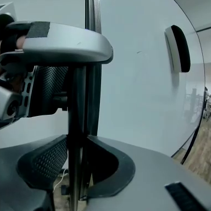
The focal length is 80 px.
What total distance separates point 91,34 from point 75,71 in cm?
4.7

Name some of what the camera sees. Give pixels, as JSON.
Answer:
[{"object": "black eraser", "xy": [177, 49]}]

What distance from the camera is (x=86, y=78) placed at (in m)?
0.10

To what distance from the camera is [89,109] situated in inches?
4.11

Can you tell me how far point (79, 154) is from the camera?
11.0cm

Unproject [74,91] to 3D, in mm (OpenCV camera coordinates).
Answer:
(-36, -16, 92)

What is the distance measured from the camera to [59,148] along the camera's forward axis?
0.08 m

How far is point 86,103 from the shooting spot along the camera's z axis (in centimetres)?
10.2

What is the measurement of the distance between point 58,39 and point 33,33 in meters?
0.02

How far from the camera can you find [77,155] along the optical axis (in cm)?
10.9

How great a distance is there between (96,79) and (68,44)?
5.9 cm

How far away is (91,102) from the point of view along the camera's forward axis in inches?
4.06

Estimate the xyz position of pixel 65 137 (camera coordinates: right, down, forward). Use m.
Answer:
(-0.048, 0.041, 0.095)

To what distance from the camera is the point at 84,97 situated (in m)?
0.10
